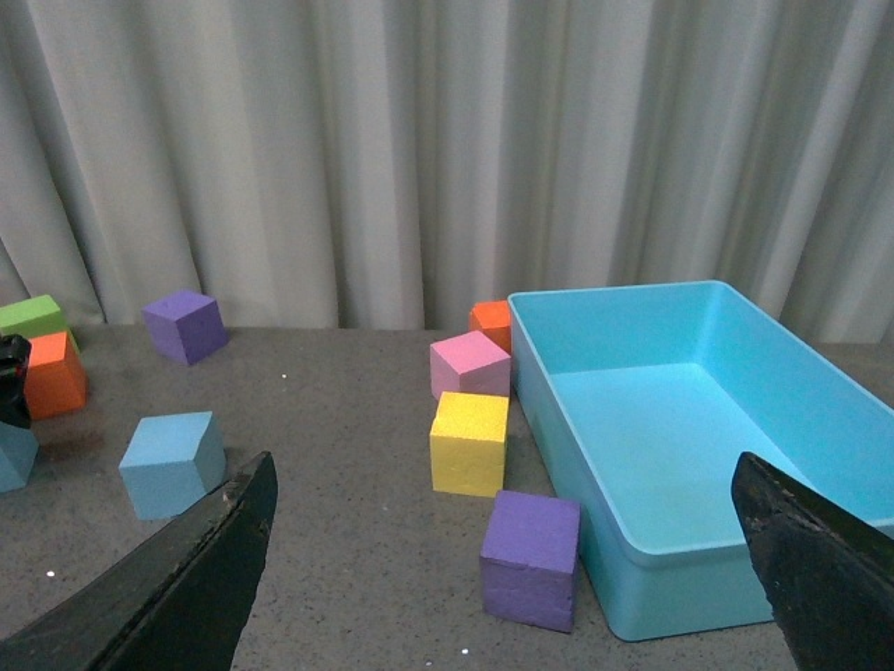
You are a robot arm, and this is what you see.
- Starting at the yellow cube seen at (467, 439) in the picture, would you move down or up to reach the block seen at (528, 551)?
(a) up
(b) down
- b
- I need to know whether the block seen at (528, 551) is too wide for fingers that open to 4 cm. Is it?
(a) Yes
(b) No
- a
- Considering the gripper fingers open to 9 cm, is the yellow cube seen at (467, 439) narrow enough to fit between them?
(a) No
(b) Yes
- b
